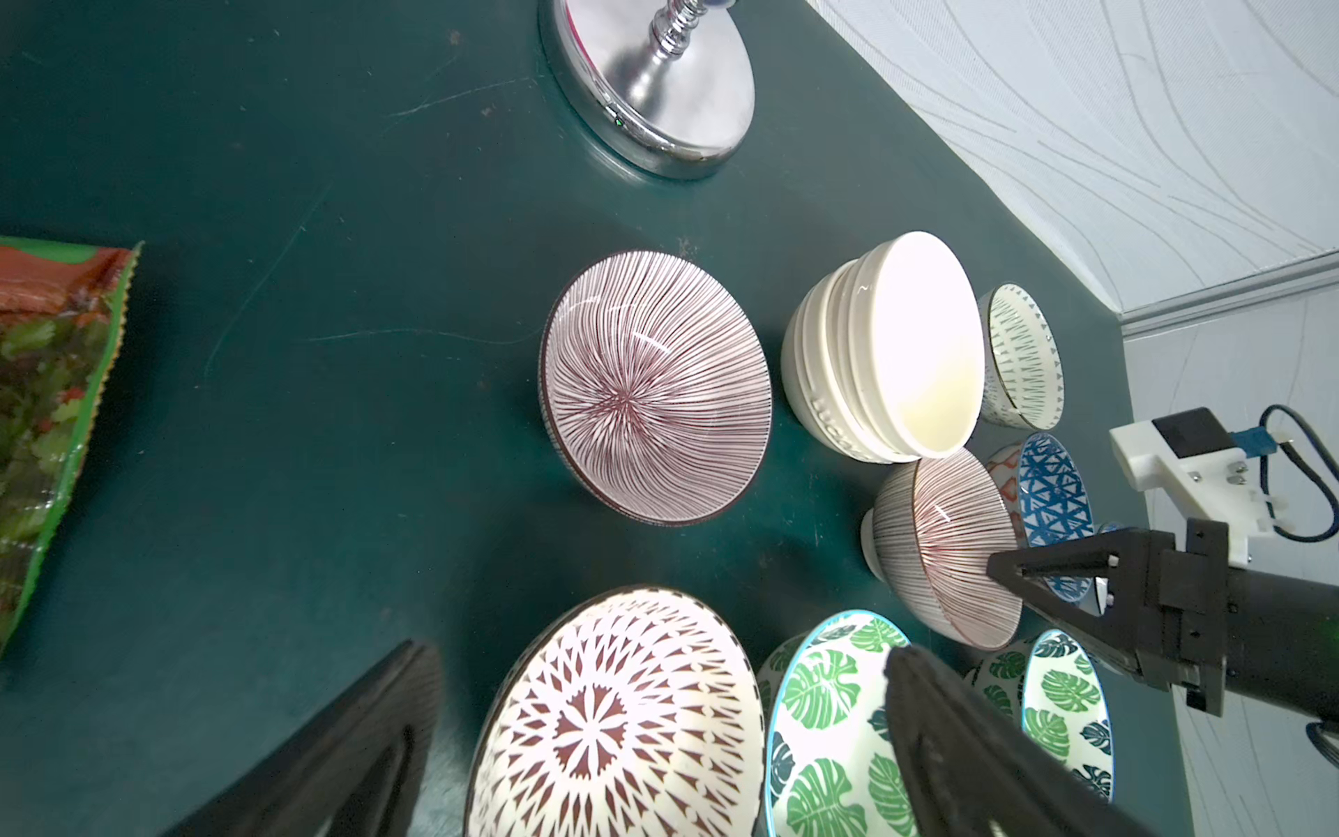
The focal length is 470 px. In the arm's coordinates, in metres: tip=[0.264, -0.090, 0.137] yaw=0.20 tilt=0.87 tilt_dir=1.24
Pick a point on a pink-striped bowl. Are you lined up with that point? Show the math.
Pink-striped bowl: pixel (936, 524)
Where the gripper would land, going straight down: (513, 603)
Error right in the picture ≈ 0.254 m
Error up in the picture ≈ 0.030 m
Picture right, in the arm's axes = (cos(yaw), sin(yaw)) = (cos(0.20), sin(0.20)) = (0.980, 0.199)
Picture up, in the arm's axes = (-sin(yaw), cos(yaw)) = (-0.199, 0.980)
Move = error right × picture right + error up × picture up = 0.254 × (0.980, 0.199) + 0.030 × (-0.199, 0.980) = (0.243, 0.080) m
Target = tip + move = (0.264, -0.090) + (0.243, 0.080) = (0.507, -0.010) m
Distance to move = √(0.243² + 0.080²) = 0.256 m
Lined up (within 0.02 m)? 0.256 ≥ 0.02, so no
